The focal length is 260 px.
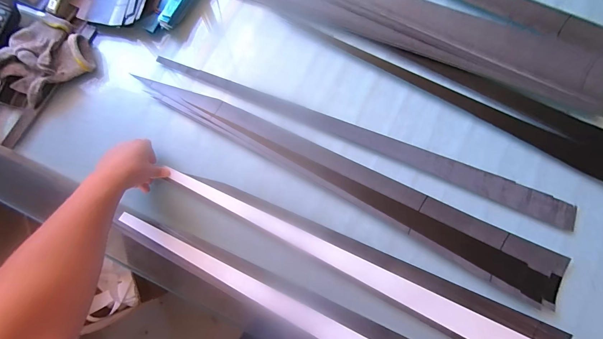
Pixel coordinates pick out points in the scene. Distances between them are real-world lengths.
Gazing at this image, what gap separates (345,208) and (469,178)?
0.237m

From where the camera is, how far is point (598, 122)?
1.683 ft

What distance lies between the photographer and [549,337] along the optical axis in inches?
17.63

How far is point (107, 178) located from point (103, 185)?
0.014 metres

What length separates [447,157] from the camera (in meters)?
0.506

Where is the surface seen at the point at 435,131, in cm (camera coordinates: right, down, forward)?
(26.6, -7.6, 52.6)

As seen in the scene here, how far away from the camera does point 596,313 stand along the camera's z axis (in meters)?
0.456

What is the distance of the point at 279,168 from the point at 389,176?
0.693ft

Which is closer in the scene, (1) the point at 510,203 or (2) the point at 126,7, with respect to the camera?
(1) the point at 510,203

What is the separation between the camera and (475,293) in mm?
450

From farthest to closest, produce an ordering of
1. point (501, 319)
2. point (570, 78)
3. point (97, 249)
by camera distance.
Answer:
1. point (570, 78)
2. point (501, 319)
3. point (97, 249)

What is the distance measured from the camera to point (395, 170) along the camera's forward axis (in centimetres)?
50.7

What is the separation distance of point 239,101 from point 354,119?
0.231 metres

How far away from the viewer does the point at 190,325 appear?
1.219 metres

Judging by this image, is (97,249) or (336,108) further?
(336,108)

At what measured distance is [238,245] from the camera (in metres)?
0.470

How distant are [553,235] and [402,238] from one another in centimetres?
27.0

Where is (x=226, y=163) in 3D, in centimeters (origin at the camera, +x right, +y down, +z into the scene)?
(-14.6, -1.2, 51.7)

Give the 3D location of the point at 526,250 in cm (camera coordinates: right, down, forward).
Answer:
(38.7, 14.0, 45.6)

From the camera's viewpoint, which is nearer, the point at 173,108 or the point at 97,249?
the point at 97,249

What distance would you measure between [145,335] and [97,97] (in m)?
1.132

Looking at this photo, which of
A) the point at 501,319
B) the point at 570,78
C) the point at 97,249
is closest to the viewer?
the point at 97,249

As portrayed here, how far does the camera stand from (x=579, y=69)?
52.7 centimetres
